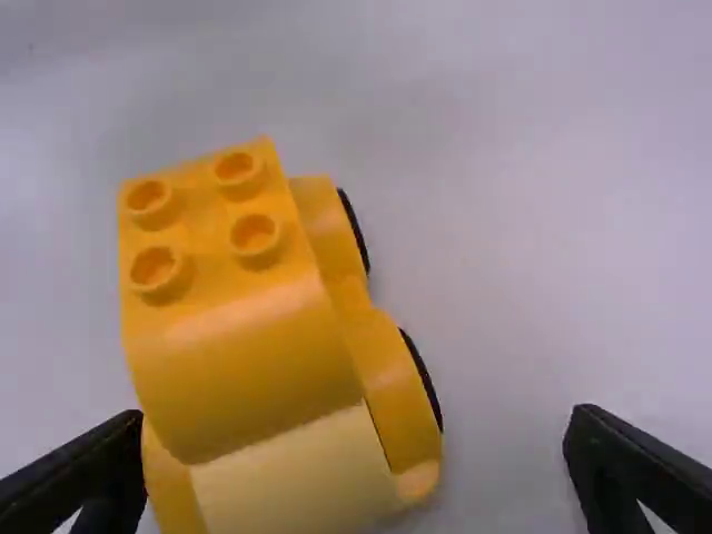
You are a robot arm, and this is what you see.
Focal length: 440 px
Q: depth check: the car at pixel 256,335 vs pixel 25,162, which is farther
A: pixel 25,162
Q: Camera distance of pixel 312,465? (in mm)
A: approx. 75 mm
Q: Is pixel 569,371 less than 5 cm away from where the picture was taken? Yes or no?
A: no
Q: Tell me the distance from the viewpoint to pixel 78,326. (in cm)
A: approx. 14.0 cm
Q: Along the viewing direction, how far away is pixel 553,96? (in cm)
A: approx. 17.4 cm
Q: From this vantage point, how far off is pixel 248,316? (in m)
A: approx. 0.069 m
